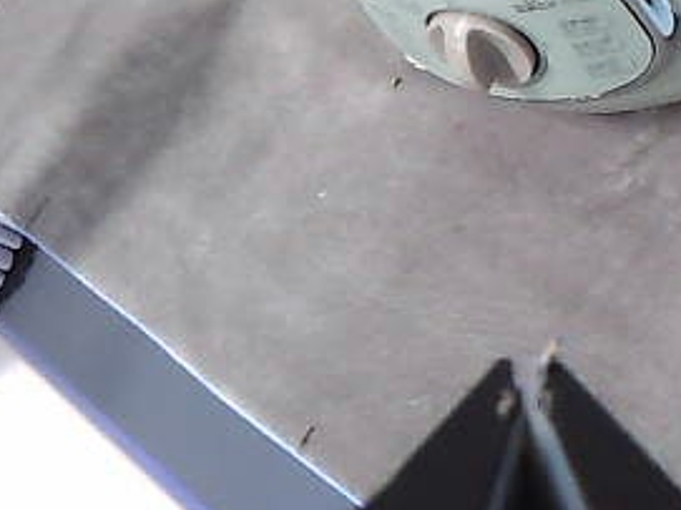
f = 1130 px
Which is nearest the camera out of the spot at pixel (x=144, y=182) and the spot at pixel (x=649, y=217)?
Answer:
The spot at pixel (x=649, y=217) is closer to the camera.
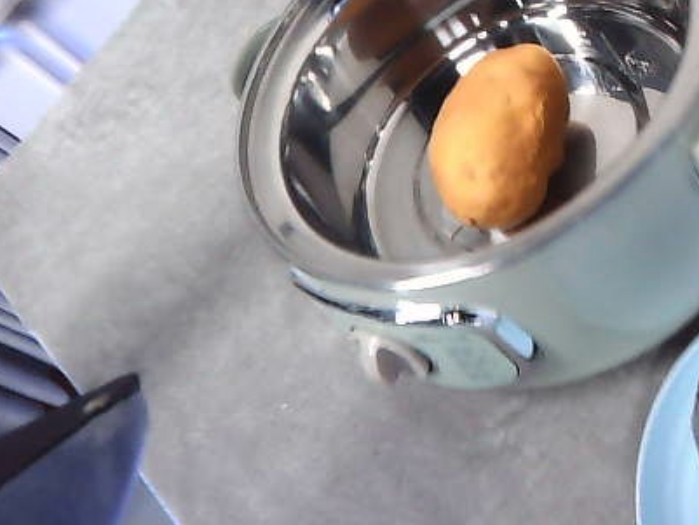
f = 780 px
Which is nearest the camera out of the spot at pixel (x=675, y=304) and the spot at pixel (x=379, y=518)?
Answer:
The spot at pixel (x=675, y=304) is closer to the camera.
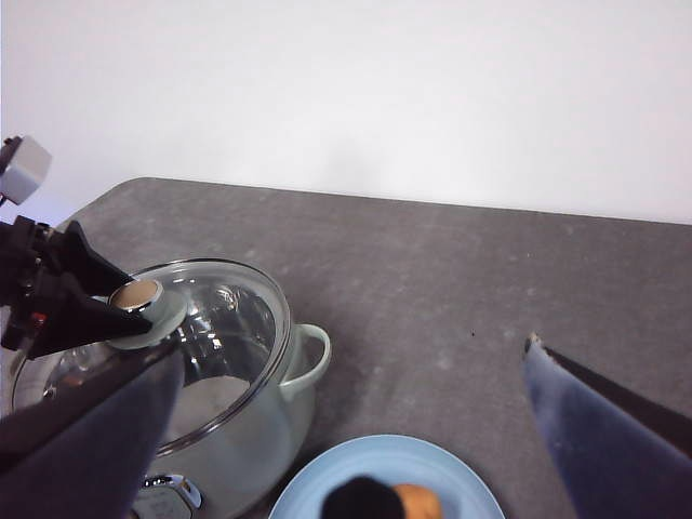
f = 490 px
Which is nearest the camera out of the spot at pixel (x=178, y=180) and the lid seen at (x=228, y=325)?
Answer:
The lid seen at (x=228, y=325) is closer to the camera.
